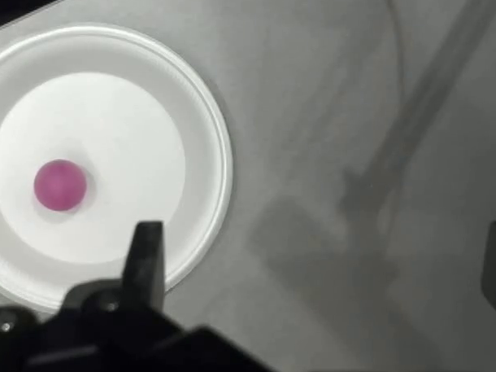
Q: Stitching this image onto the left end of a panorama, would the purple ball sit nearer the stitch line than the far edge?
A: no
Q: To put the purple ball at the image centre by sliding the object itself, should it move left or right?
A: right
